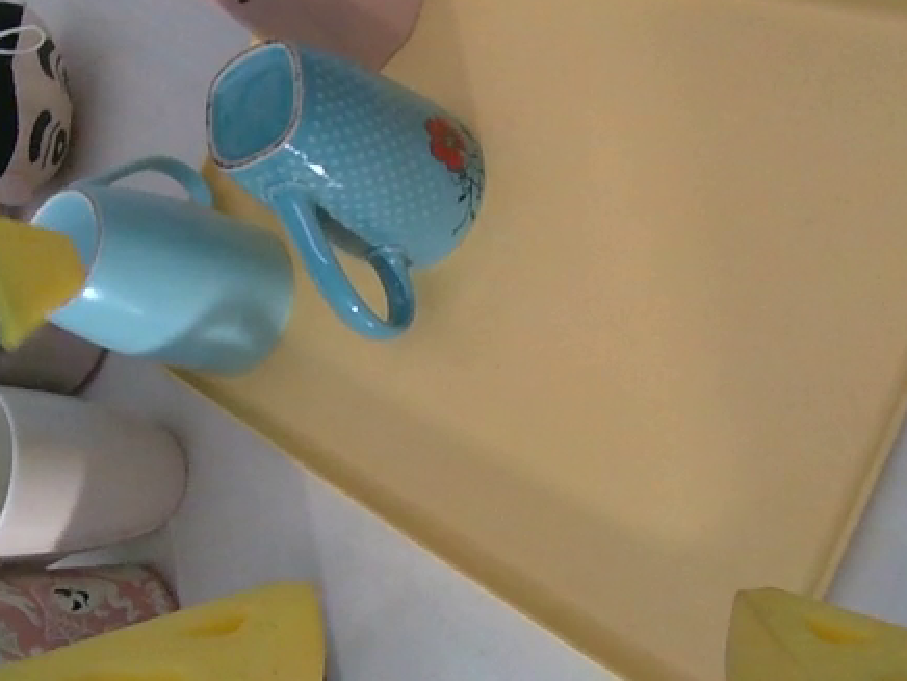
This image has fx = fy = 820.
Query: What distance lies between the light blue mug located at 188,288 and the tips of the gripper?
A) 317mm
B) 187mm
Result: A
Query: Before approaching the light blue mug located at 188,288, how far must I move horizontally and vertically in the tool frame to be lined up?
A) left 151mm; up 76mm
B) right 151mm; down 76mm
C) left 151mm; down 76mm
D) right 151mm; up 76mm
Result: C
